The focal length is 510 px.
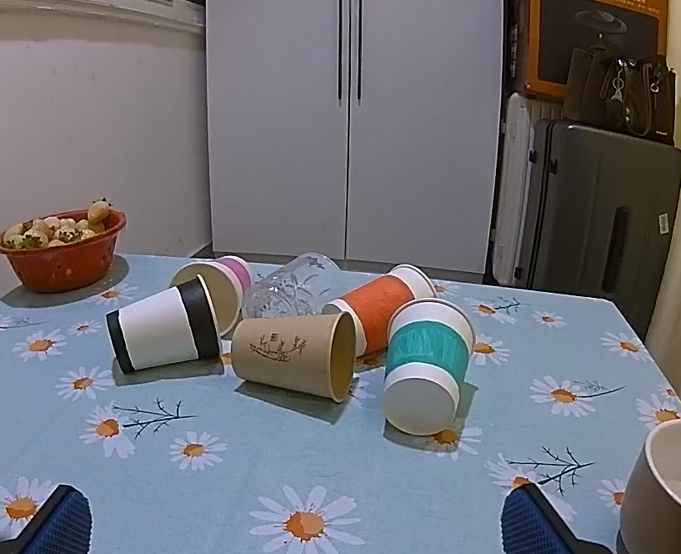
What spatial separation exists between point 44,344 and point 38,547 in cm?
46.4

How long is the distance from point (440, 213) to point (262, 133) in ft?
2.240

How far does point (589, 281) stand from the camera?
4.036 feet

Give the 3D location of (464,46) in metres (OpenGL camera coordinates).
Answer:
(0.422, 0.776, -1.557)

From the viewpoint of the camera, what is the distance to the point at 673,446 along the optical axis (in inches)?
10.41

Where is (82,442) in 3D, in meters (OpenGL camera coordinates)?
(-0.190, -0.118, -0.328)

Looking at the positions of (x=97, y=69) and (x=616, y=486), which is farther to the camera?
(x=97, y=69)

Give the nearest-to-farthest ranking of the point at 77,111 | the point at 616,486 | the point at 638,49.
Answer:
the point at 616,486
the point at 77,111
the point at 638,49

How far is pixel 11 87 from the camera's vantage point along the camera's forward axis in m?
0.833

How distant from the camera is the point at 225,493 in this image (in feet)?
0.970

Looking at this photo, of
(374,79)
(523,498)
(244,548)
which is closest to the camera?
(523,498)

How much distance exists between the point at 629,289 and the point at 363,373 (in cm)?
107.6

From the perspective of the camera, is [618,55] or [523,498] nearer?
[523,498]

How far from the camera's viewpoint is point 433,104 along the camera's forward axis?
5.391 feet

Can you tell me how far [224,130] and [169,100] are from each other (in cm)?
27.5

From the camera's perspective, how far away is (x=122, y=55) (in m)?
1.227

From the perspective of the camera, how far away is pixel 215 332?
425 millimetres

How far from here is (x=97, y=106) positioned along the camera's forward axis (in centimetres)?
115.6

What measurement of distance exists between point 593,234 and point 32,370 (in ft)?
4.046

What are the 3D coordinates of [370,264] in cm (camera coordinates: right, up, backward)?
(11.0, 4.8, -187.7)

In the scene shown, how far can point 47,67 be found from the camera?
93.8cm

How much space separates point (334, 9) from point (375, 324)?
4.846 feet
